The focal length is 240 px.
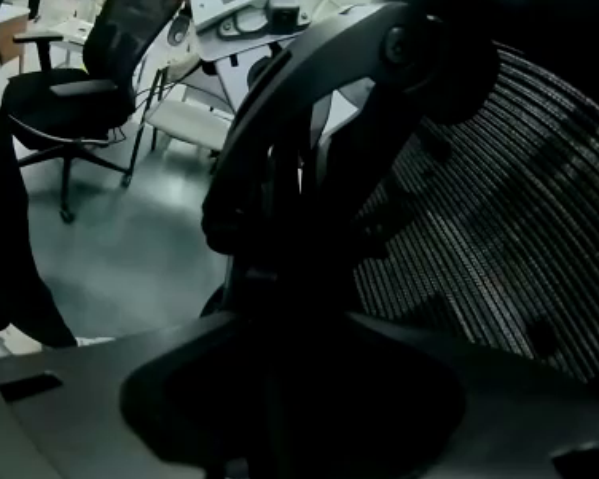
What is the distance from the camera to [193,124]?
1.020 metres

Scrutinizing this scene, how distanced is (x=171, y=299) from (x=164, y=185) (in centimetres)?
66.8

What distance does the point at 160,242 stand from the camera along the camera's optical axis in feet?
3.429

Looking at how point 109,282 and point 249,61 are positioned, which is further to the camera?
point 109,282

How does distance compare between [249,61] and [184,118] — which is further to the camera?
[184,118]

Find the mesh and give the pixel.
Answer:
[540,221]

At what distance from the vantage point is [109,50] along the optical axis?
2.135ft

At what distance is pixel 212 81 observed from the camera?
3.594 ft

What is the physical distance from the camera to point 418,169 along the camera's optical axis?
1.437m

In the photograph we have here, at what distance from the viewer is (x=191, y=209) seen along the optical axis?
4.125ft

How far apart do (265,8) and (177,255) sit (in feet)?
3.619

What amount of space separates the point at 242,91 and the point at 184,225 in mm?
1138

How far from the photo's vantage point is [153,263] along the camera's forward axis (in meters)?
0.976

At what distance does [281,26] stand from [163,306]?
3.381 ft

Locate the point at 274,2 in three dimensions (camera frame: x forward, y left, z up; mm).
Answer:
(129, 20, 179)

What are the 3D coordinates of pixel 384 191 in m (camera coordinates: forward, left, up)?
(1.522, -0.567, 0.306)

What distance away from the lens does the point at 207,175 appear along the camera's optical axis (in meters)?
1.480
